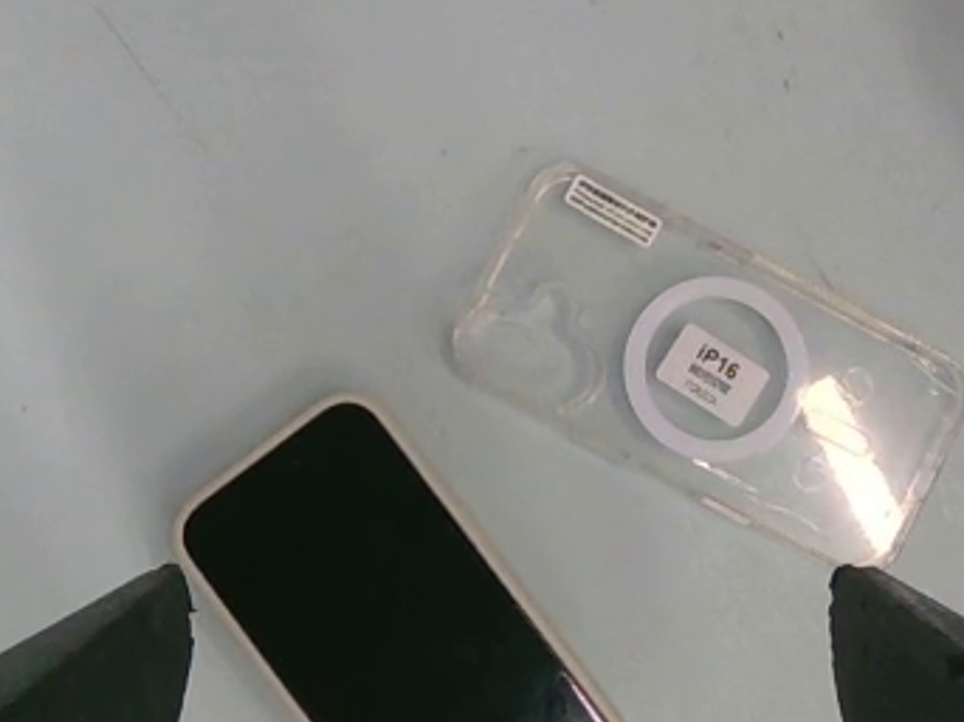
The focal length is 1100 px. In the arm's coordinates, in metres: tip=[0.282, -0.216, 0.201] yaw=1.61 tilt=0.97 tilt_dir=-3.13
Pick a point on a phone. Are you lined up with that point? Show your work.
Phone: pixel (331, 551)
Where the gripper would land, going straight down: (495, 571)
Gap right in the image ≈ -0.049 m
Gap up in the image ≈ 0.006 m
Image right, in the arm's axes = (cos(yaw), sin(yaw)) = (cos(1.61), sin(1.61)) = (-0.039, 0.999)
Image up, in the arm's axes = (-sin(yaw), cos(yaw)) = (-0.999, -0.039)
Move = gap right · image right + gap up · image up = -0.049 · (-0.039, 0.999) + 0.006 · (-0.999, -0.039) = (-0.004, -0.049) m
Goal = tip + move = (0.282, -0.216) + (-0.004, -0.049) = (0.278, -0.265) m
Distance to move = √((-0.004)² + (-0.049)²) = 0.049 m
Lined up (within 0.02 m)? 0.049 ≥ 0.02, so no
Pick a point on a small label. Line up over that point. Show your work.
Small label: pixel (720, 379)
Where the gripper would land, going straight down: (495, 571)
Gap right in the image ≈ 0.068 m
Gap up in the image ≈ 0.056 m
Image right, in the arm's axes = (cos(yaw), sin(yaw)) = (cos(1.61), sin(1.61)) = (-0.039, 0.999)
Image up, in the arm's axes = (-sin(yaw), cos(yaw)) = (-0.999, -0.039)
Move = gap right · image right + gap up · image up = 0.068 · (-0.039, 0.999) + 0.056 · (-0.999, -0.039) = (-0.059, 0.066) m
Goal = tip + move = (0.282, -0.216) + (-0.059, 0.066) = (0.223, -0.150) m
Distance to move = √((-0.059)² + 0.066²) = 0.089 m
Lined up already (within 0.02 m)? 0.089 ≥ 0.02, so no
